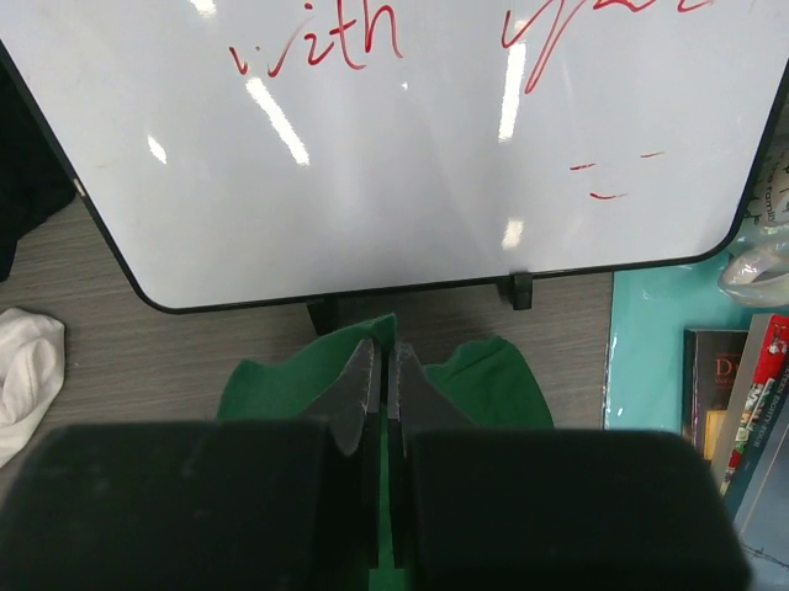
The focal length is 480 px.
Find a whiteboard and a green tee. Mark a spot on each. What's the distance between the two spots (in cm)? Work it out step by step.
Whiteboard: pixel (395, 149), depth ≈ 28.3 cm
Green tee: pixel (493, 382), depth ≈ 30.5 cm
Difference in the image plane ≈ 15.4 cm
Depth difference = 30.5 − 28.3 = 2.2 cm
Distance = √(difference in the image plane² + depth difference²) = √(15.4² + 2.2²) = 15.6 cm
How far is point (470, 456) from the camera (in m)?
0.034
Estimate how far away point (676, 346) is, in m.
0.358
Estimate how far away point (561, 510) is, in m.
0.031
